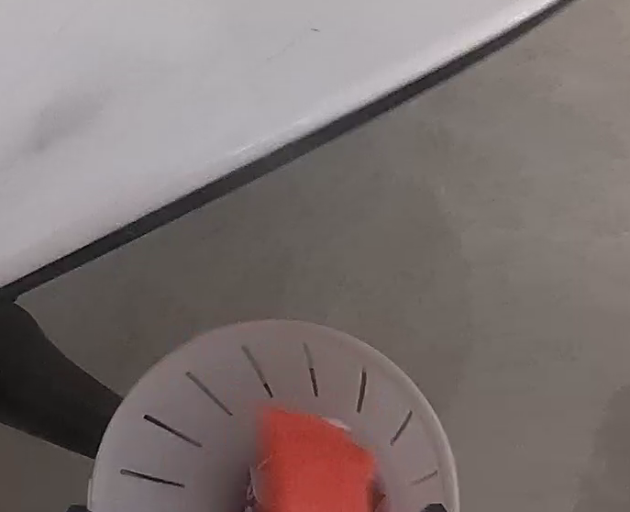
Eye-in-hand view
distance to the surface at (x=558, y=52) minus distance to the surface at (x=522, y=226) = 19.0 cm
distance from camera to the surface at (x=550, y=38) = 121.8 cm
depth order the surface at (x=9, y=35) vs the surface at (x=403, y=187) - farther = the surface at (x=403, y=187)
